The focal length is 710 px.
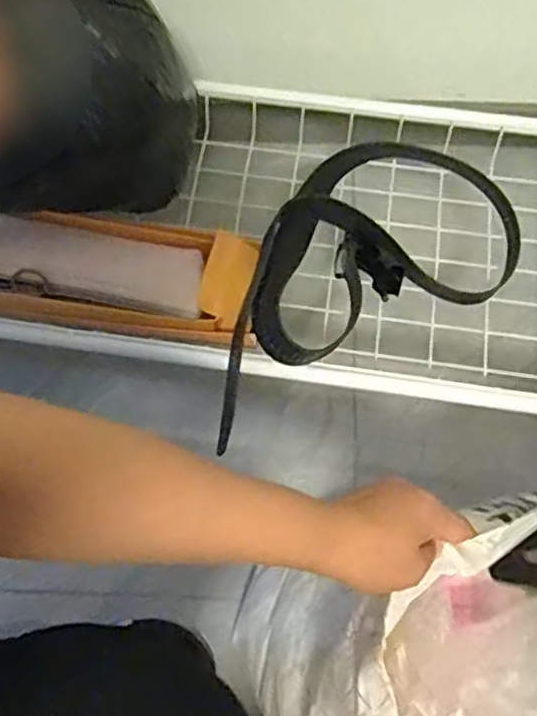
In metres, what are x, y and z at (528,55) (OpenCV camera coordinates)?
(0.337, -0.392, 0.910)

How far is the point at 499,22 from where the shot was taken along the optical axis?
87.9cm

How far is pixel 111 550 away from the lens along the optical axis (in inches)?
14.52

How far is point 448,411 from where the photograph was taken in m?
0.789

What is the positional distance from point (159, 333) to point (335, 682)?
0.313 meters

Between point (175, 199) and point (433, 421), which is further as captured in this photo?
point (433, 421)

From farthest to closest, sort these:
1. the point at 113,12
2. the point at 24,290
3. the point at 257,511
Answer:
the point at 24,290, the point at 113,12, the point at 257,511

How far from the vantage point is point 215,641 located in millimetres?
707

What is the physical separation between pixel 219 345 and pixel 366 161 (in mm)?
264

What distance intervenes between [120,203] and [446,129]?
1.109 ft

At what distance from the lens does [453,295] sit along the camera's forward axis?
674mm

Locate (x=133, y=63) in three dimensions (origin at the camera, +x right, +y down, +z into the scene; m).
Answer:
(-0.109, -0.238, 0.568)

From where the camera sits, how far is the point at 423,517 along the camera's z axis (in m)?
0.443

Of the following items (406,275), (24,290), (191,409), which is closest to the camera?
(24,290)

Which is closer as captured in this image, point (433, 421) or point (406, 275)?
point (406, 275)

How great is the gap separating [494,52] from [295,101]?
341mm

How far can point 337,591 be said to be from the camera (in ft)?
1.963

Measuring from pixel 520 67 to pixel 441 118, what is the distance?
0.290m

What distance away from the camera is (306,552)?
1.347ft

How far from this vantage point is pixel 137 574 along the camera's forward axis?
0.707 meters

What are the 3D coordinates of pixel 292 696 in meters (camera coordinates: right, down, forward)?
(0.019, 0.276, 0.580)

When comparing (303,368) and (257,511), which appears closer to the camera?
(257,511)

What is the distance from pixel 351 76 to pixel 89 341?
1.670 feet
